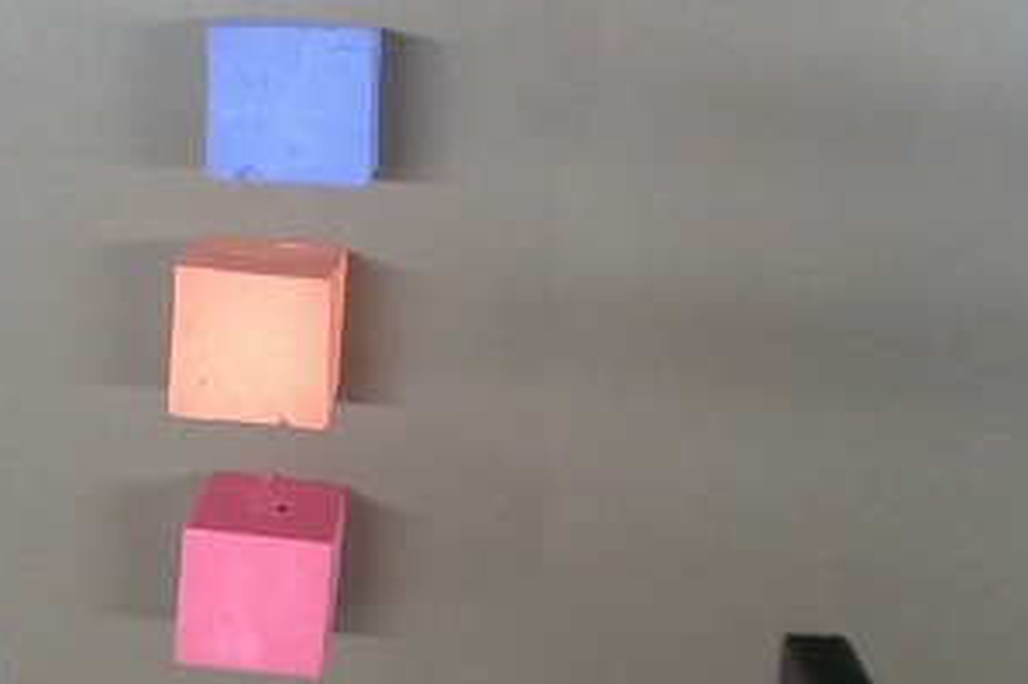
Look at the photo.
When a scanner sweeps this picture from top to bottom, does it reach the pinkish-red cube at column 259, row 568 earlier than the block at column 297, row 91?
No
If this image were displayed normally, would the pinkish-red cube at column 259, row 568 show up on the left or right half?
Left
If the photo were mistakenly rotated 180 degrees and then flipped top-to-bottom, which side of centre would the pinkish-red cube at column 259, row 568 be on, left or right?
Right
